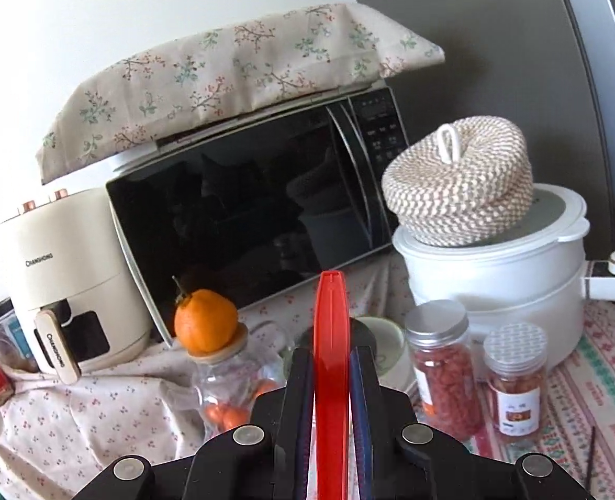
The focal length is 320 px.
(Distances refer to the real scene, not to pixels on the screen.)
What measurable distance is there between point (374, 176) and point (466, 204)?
10.93 inches

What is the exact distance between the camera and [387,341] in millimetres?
454

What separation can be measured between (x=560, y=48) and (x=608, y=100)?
0.104 meters

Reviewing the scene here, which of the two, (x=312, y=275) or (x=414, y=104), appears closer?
(x=312, y=275)

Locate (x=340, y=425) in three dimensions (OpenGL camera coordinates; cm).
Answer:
(1.0, -5.5, -11.2)

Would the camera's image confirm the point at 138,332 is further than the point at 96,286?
Yes

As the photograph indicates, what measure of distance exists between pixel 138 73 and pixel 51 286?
34.6cm

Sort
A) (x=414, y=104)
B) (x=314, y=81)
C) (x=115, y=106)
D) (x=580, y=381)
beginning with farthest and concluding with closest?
(x=414, y=104) → (x=314, y=81) → (x=115, y=106) → (x=580, y=381)

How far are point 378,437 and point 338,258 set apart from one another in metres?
0.528

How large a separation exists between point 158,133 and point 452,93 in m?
0.546

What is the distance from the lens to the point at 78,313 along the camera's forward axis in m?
0.530

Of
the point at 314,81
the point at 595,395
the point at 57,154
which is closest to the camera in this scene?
the point at 595,395

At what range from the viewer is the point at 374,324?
0.487 m

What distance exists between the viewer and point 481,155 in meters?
0.356

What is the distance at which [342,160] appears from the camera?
22.49 inches

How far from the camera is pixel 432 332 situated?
0.312 metres

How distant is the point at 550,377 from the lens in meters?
0.370

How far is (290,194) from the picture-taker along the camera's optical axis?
0.560 metres

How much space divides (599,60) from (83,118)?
0.680 m

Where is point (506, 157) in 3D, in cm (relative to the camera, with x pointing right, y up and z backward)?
(18.6, 8.7, -32.0)

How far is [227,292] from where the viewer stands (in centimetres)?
55.3

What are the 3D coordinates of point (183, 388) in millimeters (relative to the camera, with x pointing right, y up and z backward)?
(-198, -218, -562)

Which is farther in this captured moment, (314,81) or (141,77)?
(314,81)
